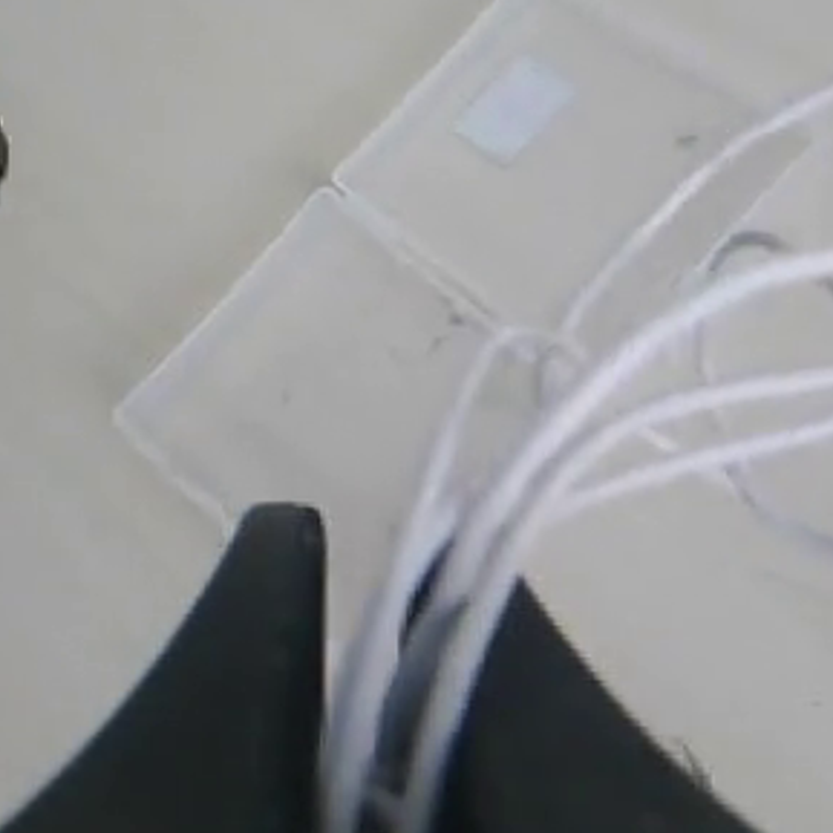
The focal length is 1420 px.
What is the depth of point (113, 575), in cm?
40.9
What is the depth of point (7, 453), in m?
0.445
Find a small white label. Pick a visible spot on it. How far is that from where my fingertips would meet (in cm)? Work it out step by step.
Where the fingertips would meet: at (348, 593), depth: about 12.0 cm
Small white label: at (528, 96), depth: about 42.2 cm
Ahead = object depth - fingertip depth = 42.2 - 12.0 = 30.2 cm
Right of the fingertips: about 5.2 cm
Down from the fingertips: about -6.7 cm
Straight-line distance = sqrt(ahead^2 + right^2 + down^2) = sqrt(30.2^2 + 5.2^2 + (-6.7)^2) = 31.4 cm
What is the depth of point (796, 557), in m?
0.333
